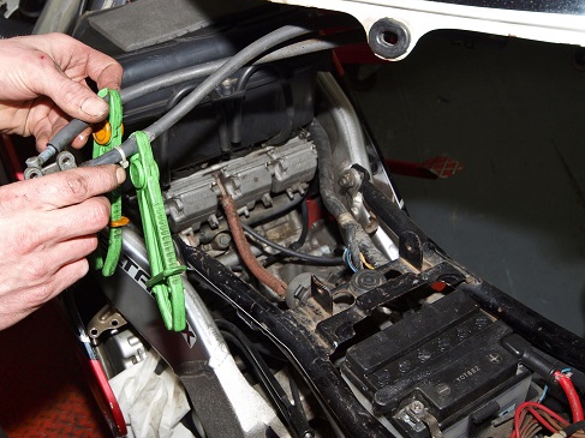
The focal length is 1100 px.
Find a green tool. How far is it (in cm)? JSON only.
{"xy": [159, 237], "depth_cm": 91.5}
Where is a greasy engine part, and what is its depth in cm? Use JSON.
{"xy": [242, 183], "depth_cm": 115.1}
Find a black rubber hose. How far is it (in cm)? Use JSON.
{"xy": [206, 88], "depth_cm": 93.6}
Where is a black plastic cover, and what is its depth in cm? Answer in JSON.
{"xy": [197, 43], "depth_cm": 108.2}
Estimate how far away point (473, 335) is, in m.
0.959
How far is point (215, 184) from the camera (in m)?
1.149
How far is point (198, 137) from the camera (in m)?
1.104
